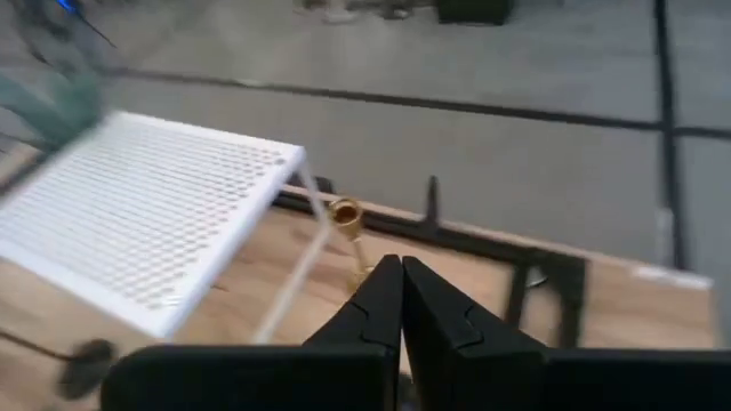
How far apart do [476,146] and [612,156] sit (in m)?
0.592

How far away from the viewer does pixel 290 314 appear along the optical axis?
1.503 ft

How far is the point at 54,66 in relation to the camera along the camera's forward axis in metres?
3.071

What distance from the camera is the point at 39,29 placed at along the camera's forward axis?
2941 millimetres

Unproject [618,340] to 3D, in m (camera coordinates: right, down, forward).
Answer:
(0.255, 0.135, 0.371)

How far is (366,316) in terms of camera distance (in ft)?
0.220

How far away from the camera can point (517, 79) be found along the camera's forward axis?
2.096m

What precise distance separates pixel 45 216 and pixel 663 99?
2.393m

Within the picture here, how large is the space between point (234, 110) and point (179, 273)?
219.7cm

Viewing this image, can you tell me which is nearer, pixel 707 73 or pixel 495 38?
pixel 707 73

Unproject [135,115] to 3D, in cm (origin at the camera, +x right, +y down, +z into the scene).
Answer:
(-32.0, -12.7, 51.1)

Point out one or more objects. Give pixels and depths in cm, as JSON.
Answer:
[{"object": "gold holder", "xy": [346, 217], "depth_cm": 34.8}]

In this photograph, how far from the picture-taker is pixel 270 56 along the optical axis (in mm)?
2689

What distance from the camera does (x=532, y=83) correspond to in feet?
6.713

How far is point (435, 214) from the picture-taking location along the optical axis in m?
0.477

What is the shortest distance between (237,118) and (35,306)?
1.889 meters

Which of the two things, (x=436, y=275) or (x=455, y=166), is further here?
(x=455, y=166)

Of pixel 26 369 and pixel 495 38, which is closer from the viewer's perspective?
pixel 26 369
